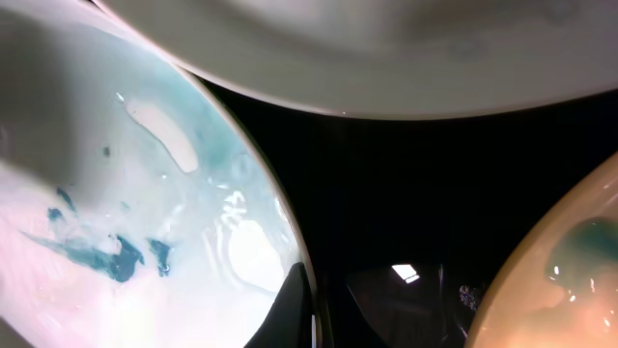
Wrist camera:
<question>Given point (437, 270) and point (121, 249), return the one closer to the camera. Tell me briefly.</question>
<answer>The nearer one is point (437, 270).</answer>
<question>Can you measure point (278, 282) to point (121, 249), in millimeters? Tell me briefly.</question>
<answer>Close to 65 mm.</answer>
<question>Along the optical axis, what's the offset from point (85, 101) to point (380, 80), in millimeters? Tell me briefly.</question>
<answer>Just about -32 mm.</answer>
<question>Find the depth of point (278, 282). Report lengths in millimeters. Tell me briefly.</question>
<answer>103 mm or so.</answer>
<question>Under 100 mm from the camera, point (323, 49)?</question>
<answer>yep</answer>
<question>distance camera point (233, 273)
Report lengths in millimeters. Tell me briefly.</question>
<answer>About 107 mm from the camera.</answer>
